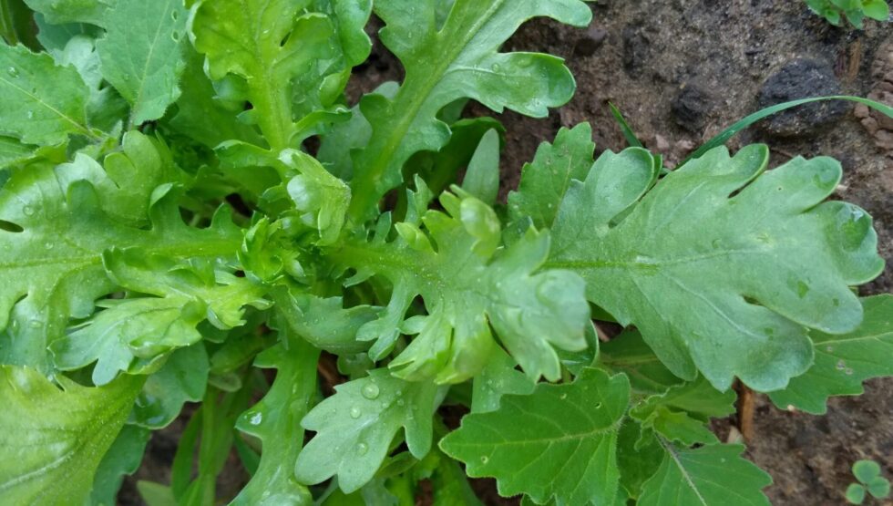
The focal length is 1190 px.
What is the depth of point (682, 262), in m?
0.247
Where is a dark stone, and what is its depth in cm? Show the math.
Location: (802, 88)
Edges: (764, 129), (833, 71)
Apparent size = sqrt((833 - 764)^2 + (129 - 71)^2) = 90 px
True size: about 2.1 cm
Depth = focal length * true size / apparent size = 1190 * 2.1 / 90 = 27.8 cm
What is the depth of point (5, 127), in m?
0.275
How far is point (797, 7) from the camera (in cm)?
28.4
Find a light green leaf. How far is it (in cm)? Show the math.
Location: (720, 258)
Edges: (556, 225), (873, 277)
Apparent size = sqrt((873 - 556)^2 + (277 - 225)^2) = 321 px
True size: about 6.6 cm
Depth = focal length * true size / apparent size = 1190 * 6.6 / 321 = 24.5 cm
